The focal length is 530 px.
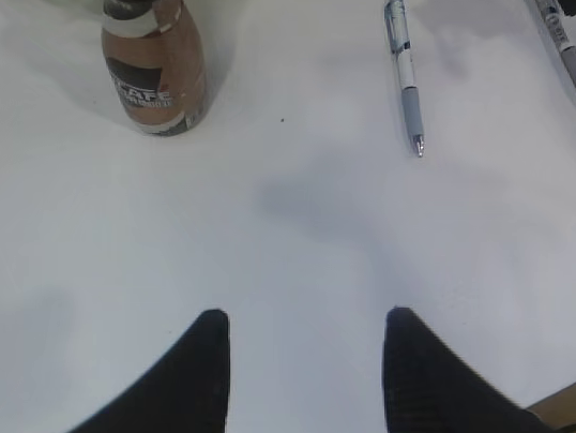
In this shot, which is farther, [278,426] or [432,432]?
[278,426]

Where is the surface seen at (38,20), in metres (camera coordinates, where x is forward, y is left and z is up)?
(0.391, 0.183, 0.143)

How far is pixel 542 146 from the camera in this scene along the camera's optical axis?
1.331ft

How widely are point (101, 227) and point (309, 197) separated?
0.466 ft

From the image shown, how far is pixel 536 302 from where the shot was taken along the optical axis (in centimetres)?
36.9

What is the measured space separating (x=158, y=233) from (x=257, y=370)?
0.363ft

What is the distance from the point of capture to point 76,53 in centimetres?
38.7

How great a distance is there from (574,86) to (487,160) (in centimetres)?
10.6

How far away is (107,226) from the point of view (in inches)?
13.90

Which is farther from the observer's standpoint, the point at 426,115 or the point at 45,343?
the point at 426,115

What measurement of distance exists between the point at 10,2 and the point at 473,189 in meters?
0.369

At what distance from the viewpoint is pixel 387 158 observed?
0.389 metres

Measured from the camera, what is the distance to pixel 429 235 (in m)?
0.375

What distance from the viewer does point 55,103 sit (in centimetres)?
37.4

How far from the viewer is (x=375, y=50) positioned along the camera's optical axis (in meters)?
0.416

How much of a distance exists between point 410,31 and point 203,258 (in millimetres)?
246

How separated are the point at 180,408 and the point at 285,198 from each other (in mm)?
295

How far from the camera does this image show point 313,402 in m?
0.335

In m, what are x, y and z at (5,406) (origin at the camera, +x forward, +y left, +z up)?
(0.317, 0.165, -0.111)

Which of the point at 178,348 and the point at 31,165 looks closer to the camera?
the point at 178,348

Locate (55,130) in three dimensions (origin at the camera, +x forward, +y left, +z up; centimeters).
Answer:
(36.9, 16.0, 6.0)

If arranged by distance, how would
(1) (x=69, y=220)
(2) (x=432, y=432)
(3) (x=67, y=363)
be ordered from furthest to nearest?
(1) (x=69, y=220) > (3) (x=67, y=363) > (2) (x=432, y=432)

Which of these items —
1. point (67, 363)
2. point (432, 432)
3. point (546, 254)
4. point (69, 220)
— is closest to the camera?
point (432, 432)
